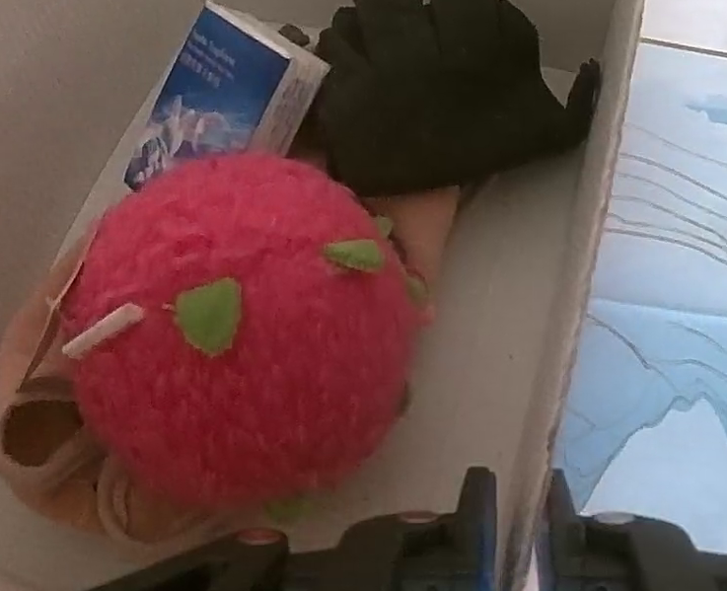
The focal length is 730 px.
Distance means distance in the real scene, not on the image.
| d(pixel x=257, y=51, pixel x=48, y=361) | 118mm |
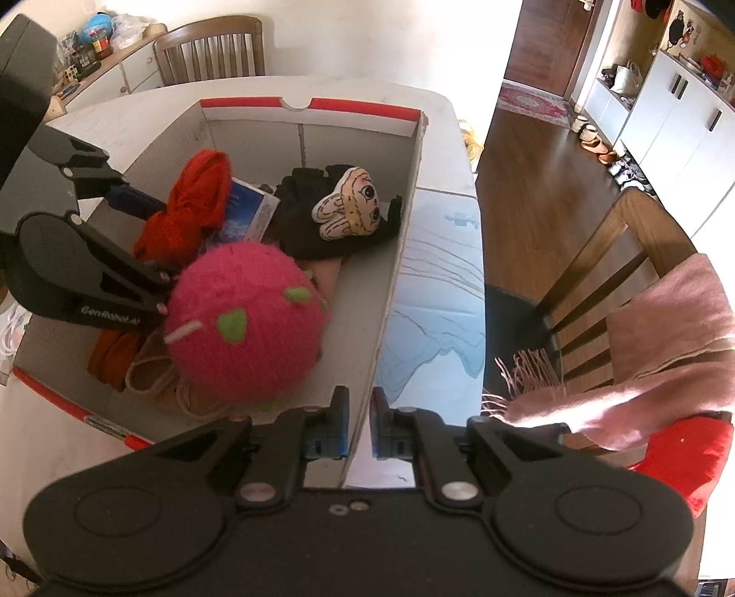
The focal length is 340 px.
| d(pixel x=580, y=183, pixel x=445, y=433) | 2077mm |
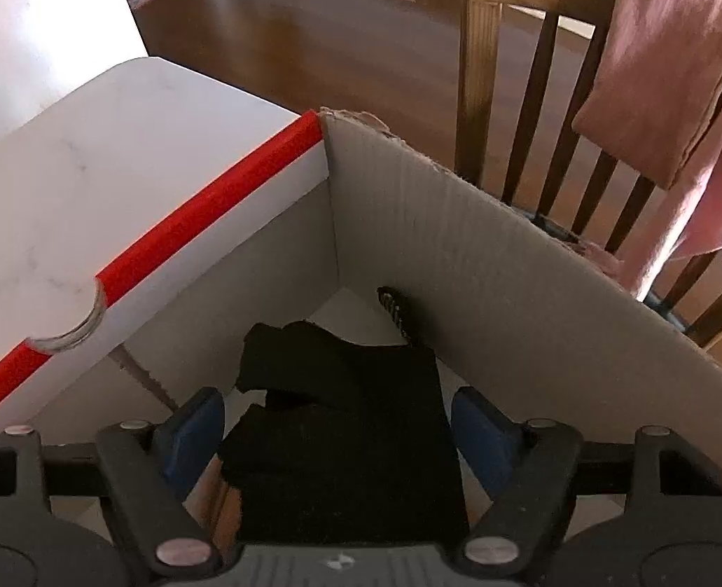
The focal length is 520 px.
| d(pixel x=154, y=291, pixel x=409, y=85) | 1464mm |
